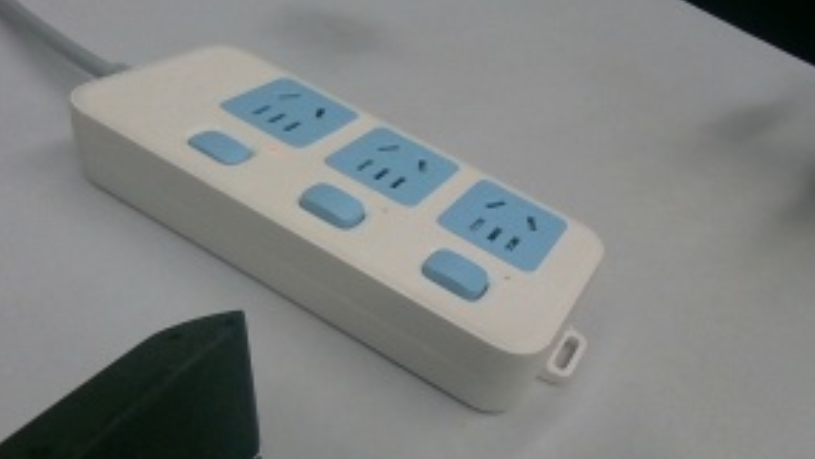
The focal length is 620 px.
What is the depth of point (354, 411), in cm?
16.8
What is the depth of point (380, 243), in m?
0.17
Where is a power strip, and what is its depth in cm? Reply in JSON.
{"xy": [394, 240], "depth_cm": 17.7}
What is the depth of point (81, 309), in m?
0.17
